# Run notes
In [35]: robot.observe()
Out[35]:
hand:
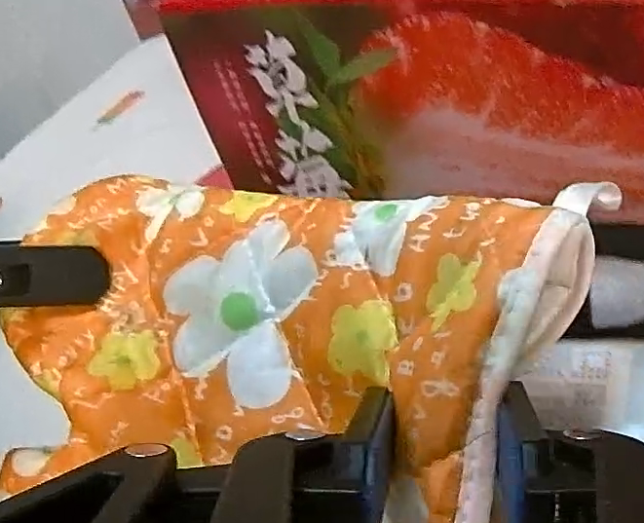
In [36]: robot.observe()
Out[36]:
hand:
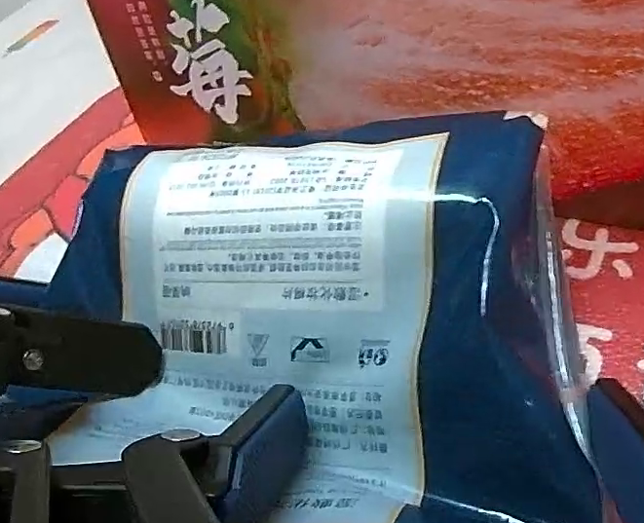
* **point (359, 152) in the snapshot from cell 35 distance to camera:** 12 inches
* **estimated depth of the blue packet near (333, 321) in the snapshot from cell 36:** 6 inches
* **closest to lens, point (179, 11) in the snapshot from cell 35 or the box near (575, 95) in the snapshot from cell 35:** The box near (575, 95) in the snapshot from cell 35
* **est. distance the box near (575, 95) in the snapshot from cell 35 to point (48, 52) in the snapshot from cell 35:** 47 inches
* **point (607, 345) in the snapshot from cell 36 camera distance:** 7 inches
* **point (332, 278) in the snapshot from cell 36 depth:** 6 inches
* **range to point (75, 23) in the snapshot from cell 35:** 47 inches
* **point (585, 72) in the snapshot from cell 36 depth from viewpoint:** 7 inches
